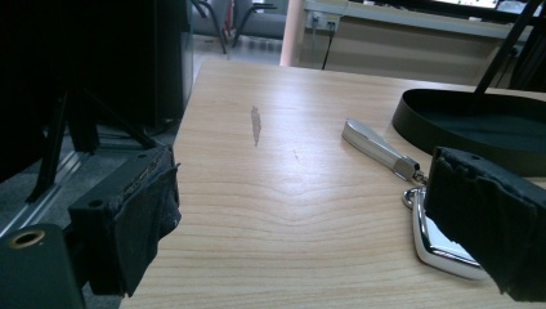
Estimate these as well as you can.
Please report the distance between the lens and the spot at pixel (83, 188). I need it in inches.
41.5 inches
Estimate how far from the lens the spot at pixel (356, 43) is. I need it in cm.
153.9 centimeters
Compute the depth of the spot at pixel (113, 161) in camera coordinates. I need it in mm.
1227 millimeters
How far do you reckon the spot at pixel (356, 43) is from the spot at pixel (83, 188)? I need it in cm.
148.3 centimeters
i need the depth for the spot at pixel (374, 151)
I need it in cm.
26.1 centimeters
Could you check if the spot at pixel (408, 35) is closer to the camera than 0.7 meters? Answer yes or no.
no
